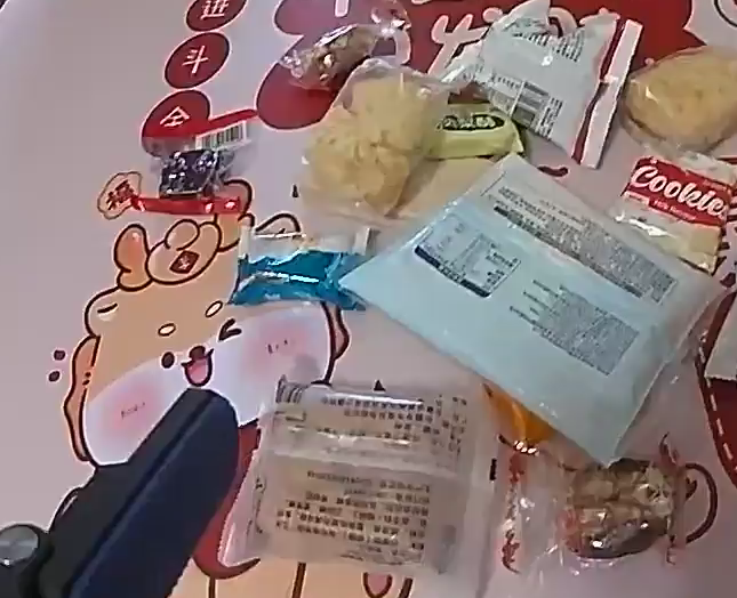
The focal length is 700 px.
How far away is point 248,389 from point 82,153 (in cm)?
25.0

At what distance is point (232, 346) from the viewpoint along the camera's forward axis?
0.389 meters

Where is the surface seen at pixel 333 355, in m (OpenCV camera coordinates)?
(-0.019, 0.030, 0.373)

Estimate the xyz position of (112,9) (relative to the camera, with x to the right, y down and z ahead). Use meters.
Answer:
(-0.254, -0.257, 0.594)

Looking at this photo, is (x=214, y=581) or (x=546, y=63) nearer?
(x=214, y=581)

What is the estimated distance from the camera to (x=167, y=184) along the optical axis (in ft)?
1.455

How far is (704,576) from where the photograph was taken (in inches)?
10.83

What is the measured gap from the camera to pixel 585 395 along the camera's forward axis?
285mm

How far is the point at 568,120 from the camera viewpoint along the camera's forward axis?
1.262 feet

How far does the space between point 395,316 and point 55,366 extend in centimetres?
22.9

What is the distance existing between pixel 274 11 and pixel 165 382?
31.3 cm

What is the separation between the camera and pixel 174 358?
0.392 m

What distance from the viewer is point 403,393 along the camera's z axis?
1.163 ft

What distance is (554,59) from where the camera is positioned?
0.373 metres

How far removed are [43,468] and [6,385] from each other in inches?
2.67

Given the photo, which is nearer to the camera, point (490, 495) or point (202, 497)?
point (202, 497)

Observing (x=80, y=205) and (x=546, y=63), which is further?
(x=80, y=205)

